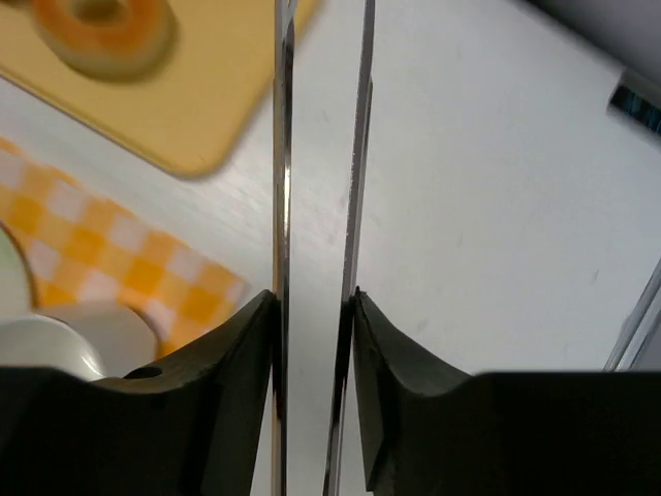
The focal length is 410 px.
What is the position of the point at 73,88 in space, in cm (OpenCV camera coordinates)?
(-20.7, -13.3, 32.2)

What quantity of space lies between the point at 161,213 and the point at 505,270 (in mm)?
297

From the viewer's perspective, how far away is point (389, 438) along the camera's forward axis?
65 mm

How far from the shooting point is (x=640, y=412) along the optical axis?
1.26 inches

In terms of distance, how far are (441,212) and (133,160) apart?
0.261 meters

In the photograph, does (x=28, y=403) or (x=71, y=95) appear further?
(x=71, y=95)

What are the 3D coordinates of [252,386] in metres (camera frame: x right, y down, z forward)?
(-0.021, 0.036, 0.109)

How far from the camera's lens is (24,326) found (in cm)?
21.5

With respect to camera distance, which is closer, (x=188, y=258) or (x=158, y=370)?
(x=158, y=370)

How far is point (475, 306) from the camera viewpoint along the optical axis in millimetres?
353

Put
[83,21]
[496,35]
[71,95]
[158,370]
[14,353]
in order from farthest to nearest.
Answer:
1. [496,35]
2. [71,95]
3. [83,21]
4. [14,353]
5. [158,370]

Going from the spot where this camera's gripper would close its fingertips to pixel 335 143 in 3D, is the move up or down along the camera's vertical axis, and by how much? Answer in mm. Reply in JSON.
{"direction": "up", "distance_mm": 111}

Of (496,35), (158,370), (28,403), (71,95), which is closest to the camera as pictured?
(28,403)

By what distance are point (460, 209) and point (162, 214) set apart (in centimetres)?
25.1

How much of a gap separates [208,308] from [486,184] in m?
0.260

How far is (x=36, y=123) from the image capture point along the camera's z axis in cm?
32.1

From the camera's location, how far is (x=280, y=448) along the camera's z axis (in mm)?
333

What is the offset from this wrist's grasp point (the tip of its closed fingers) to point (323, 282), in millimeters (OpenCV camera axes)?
(0, 7, 191)

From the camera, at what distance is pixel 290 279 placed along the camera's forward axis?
33.8 centimetres

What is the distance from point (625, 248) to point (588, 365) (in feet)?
0.367

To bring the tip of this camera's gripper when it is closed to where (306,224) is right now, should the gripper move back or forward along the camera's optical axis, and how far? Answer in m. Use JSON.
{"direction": "forward", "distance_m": 0.191}

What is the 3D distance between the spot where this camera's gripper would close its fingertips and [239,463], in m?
0.066

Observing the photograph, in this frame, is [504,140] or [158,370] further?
[504,140]

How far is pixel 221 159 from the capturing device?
1.089 ft

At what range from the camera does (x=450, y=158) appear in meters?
0.352

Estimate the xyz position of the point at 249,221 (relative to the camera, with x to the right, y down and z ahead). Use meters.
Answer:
(-0.067, -0.027, 0.336)

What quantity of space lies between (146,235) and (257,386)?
0.246 metres
